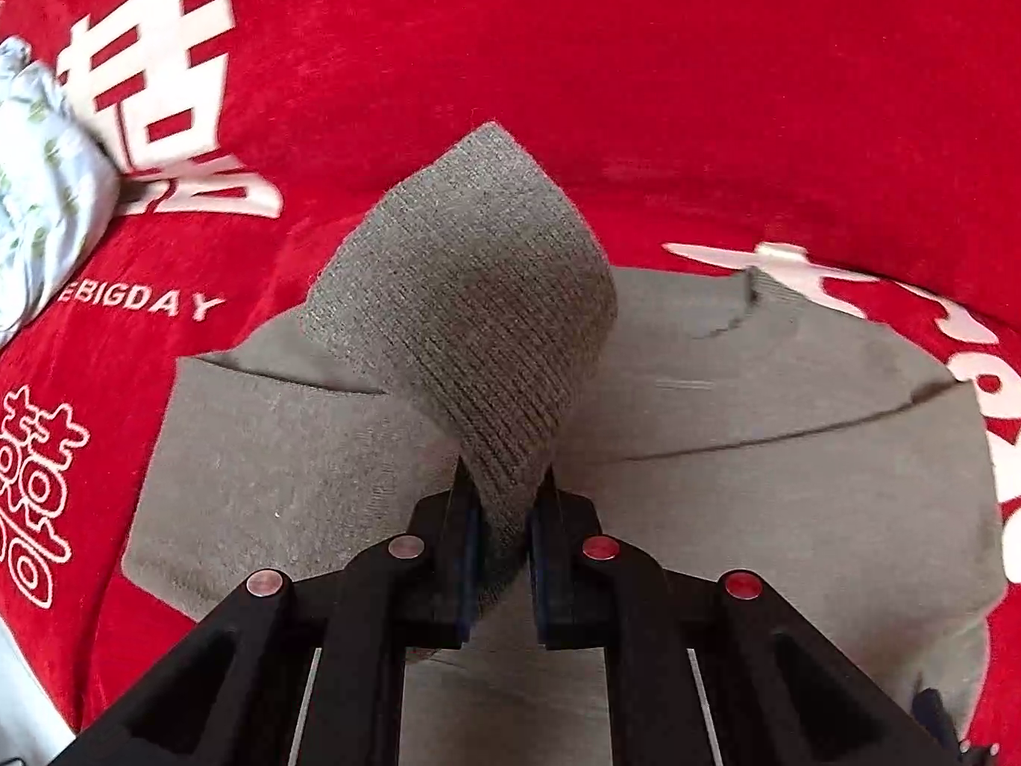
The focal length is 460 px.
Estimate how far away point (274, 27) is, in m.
0.245
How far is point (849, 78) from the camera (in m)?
0.164
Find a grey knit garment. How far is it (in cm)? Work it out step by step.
Position in the image: (470, 292)
Endpoints: (417, 407), (608, 269)
Size in the image = sqrt((608 - 417)^2 + (407 - 269)^2) = 236 px
Real size: about 5.4 cm
Distance = focal length * real size / size in the image = 460 * 5.4 / 236 = 10.5 cm
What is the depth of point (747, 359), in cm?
22.9
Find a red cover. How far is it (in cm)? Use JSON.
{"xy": [743, 40], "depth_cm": 17.5}
